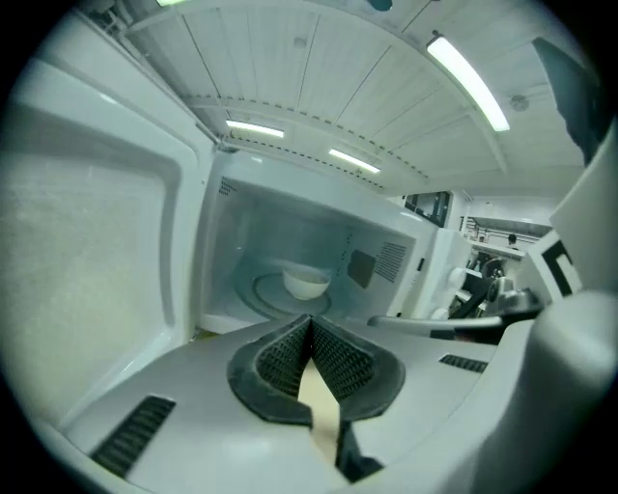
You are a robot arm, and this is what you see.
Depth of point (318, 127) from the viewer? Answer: Around 223.3 cm
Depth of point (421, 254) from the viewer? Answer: Around 20.6 cm
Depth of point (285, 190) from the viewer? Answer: Around 15.5 cm
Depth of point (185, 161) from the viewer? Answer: Around 8.4 cm
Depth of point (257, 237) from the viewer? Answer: Around 40.9 cm
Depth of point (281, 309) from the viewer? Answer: Around 23.7 cm
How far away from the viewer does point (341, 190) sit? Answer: Around 16.4 cm
